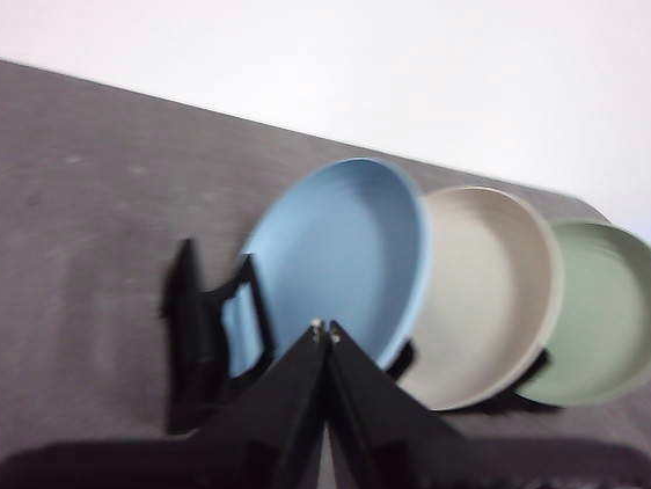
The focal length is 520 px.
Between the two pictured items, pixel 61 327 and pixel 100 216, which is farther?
pixel 100 216

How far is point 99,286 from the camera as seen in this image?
0.44 m

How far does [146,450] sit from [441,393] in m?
0.39

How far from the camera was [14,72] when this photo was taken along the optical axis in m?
0.64

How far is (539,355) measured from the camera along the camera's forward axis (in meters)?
0.50

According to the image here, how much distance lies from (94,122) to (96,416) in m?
0.40

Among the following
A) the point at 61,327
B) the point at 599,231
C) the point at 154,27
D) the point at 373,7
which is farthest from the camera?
the point at 373,7

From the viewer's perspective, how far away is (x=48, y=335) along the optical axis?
385 mm

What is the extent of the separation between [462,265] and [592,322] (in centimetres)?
16.2

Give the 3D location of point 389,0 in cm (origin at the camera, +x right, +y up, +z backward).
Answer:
(9.2, 34.9, -74.7)

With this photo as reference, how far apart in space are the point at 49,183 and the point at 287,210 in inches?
9.47

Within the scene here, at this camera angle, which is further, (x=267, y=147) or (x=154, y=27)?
(x=267, y=147)

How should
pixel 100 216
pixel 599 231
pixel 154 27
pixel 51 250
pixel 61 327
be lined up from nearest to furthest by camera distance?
pixel 61 327 → pixel 51 250 → pixel 100 216 → pixel 599 231 → pixel 154 27

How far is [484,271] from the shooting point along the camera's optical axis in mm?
457

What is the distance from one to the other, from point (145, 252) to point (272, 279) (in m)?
0.13

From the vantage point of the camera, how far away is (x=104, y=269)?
0.46 m

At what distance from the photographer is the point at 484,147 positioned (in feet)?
3.28

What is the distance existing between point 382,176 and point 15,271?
0.30 meters

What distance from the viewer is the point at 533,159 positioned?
41.69 inches

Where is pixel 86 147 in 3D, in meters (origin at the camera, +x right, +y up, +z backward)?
(-0.263, 0.107, -0.579)

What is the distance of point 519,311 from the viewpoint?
1.367 feet

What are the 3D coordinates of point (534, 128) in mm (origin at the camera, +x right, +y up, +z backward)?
(397, 222, -999)

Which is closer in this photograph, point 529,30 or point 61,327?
point 61,327
